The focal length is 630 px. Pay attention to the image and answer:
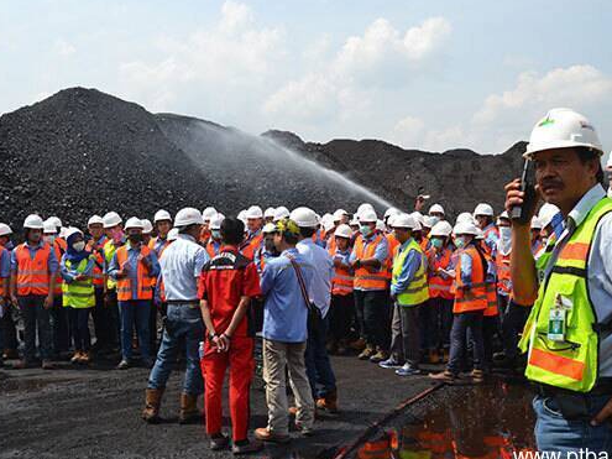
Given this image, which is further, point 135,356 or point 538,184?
point 135,356

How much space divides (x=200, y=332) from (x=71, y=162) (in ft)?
60.5

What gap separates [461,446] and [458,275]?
10.3 feet

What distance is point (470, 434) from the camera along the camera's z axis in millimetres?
6374

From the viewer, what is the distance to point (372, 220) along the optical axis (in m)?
11.2

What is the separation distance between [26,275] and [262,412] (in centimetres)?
528

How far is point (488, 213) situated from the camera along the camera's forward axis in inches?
438

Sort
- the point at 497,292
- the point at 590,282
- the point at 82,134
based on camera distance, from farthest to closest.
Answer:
the point at 82,134 > the point at 497,292 > the point at 590,282

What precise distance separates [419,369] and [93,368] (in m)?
5.26

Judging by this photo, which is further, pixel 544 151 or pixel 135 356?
pixel 135 356

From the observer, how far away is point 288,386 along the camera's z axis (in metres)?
8.41

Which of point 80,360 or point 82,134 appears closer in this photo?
point 80,360

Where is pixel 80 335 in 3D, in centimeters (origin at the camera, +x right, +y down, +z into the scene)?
(-385, 182, 1071)

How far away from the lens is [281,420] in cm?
615

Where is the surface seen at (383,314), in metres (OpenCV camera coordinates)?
(1.32, 1.45, 10.76)

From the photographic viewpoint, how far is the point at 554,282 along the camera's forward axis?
101 inches

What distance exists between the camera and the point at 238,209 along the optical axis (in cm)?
2478

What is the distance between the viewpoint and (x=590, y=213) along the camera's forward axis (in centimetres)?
258

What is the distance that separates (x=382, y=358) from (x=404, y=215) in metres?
2.45

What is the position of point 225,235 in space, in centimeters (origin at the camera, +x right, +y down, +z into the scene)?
(-78, 6, 611)

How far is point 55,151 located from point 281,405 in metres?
20.8

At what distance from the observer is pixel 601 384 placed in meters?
2.42

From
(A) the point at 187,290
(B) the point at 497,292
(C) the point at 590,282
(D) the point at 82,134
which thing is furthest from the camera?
(D) the point at 82,134
